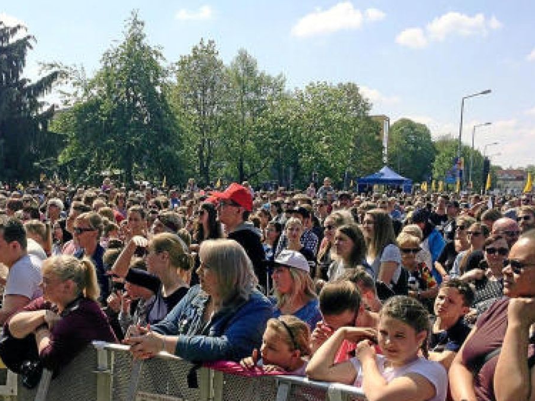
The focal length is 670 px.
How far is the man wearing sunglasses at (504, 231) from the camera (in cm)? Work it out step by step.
Opposite edges: (494, 222), (518, 237)
True span ~ 27.0 cm
Span in pixels = sqrt((518 - 494)**2 + (237 - 222)**2) = 28 px
Depth = focal length * true span / span in pixels = 670 * 27.0 / 28 = 646.1 cm
